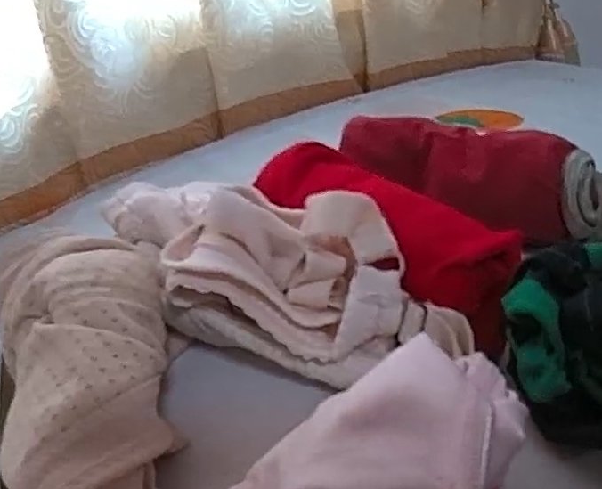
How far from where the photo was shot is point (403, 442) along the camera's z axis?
109mm

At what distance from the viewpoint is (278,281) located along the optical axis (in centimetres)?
18.7

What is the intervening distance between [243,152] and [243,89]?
4.10 inches

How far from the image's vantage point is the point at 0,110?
0.46 meters

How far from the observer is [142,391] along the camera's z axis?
0.513ft

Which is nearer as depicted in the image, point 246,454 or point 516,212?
point 246,454

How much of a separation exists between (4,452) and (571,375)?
0.17m

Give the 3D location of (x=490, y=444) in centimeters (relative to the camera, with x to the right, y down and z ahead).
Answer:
(4.4, 4.3, 11.2)

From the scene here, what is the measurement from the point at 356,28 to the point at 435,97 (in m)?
0.13

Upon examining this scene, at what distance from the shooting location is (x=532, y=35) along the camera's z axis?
2.407ft

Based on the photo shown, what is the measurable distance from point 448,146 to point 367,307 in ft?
0.42

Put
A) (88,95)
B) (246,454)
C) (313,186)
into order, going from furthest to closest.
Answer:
(88,95), (313,186), (246,454)

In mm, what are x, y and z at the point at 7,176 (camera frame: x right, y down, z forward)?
(-285, -84, 488)

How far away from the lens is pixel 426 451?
10.8cm

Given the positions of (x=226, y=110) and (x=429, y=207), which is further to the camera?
(x=226, y=110)

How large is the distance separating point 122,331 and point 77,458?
0.05m

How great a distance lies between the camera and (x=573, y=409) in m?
0.14

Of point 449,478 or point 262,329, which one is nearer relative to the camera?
point 449,478

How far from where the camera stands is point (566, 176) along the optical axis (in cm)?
23.6

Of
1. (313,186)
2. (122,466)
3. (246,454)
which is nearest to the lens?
(122,466)

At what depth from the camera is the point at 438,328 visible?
171 millimetres

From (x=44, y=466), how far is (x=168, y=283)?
0.08 m

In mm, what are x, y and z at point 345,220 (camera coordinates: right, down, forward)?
(15, -9, 191)
